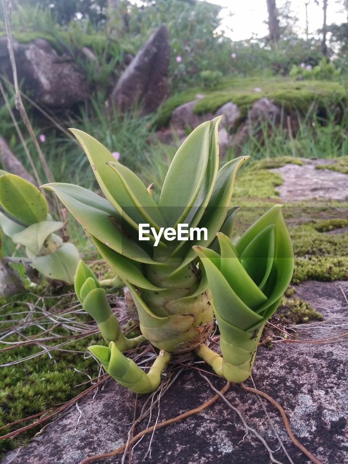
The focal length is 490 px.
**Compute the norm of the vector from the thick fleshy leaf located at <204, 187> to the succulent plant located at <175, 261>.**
Approximately 6.6 centimeters

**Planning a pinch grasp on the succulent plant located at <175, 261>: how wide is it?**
Approximately 18.1 centimeters

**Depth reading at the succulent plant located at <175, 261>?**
Approximately 41.2 centimeters

